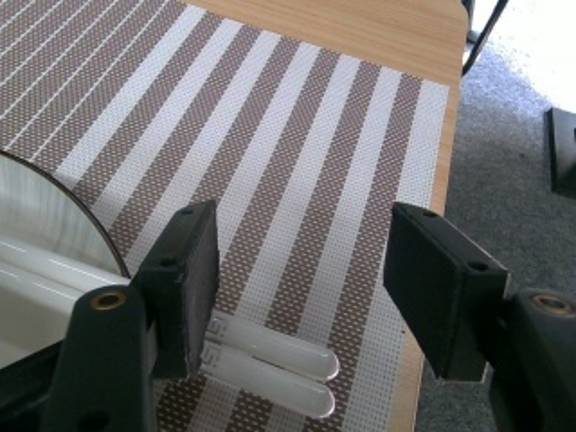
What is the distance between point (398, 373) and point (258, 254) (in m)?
0.064

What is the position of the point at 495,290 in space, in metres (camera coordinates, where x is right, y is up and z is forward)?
(0.036, -0.013, 0.070)

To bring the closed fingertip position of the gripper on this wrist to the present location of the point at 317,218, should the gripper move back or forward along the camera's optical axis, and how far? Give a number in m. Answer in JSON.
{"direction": "forward", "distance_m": 0.047}

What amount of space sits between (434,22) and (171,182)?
18.6 cm

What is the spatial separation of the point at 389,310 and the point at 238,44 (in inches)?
6.01

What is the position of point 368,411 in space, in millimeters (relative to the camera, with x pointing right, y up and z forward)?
(26, -63, 128)

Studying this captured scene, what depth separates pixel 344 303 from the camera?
14.4 cm

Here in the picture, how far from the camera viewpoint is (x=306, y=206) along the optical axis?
0.162m

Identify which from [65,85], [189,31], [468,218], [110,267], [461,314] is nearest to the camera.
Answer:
[461,314]

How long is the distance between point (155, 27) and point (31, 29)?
0.204 ft

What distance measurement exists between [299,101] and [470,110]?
3.547 feet

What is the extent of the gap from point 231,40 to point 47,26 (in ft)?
0.312

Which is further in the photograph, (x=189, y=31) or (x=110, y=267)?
(x=189, y=31)

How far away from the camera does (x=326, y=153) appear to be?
177 millimetres

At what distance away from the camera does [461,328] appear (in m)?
0.073

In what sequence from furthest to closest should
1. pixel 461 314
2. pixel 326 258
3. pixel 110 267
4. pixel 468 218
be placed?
pixel 468 218 > pixel 326 258 > pixel 110 267 > pixel 461 314

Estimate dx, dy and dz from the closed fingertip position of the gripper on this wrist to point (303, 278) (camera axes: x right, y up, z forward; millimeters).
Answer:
(4, -17, 34)

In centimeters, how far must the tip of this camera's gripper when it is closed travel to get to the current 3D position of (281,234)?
4.2

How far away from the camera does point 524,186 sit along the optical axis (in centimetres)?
101.7

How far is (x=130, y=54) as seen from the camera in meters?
0.191

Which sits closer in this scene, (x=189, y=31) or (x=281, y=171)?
(x=281, y=171)

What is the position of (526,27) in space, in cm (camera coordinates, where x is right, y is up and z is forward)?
(79.1, 62.7, 134.4)

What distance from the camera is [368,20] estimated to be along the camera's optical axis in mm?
229

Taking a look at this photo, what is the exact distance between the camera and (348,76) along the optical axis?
0.667 ft

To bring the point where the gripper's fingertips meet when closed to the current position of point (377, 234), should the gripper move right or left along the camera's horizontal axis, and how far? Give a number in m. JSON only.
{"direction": "right", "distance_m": 0.034}

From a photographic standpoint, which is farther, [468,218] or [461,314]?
[468,218]

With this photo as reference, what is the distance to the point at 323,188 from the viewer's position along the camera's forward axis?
0.167 metres
